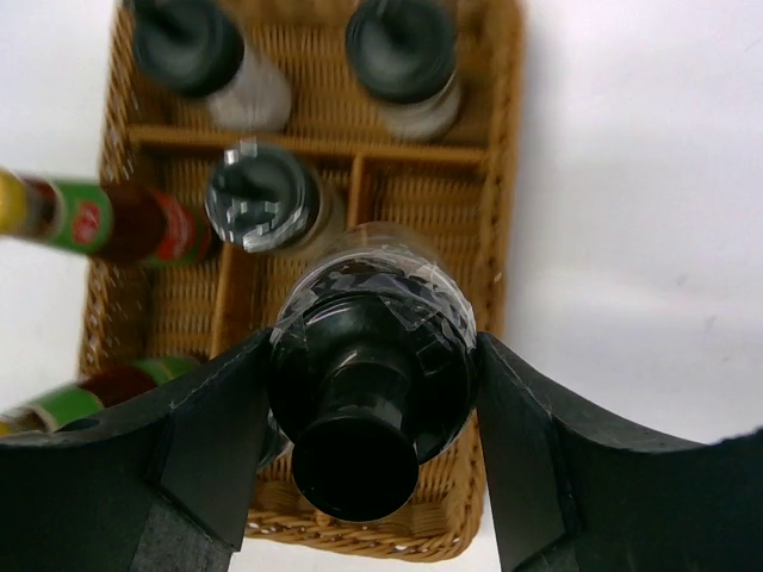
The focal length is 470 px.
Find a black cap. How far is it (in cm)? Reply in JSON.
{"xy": [398, 41], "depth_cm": 24.8}
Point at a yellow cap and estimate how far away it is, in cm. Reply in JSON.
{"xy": [14, 213], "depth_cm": 20.0}
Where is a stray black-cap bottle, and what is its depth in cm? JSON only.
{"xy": [372, 386], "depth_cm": 10.3}
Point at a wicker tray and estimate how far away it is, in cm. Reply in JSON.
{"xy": [446, 190], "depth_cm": 35.8}
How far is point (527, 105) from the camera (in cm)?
36.0
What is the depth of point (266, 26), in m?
0.373
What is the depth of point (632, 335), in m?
0.348
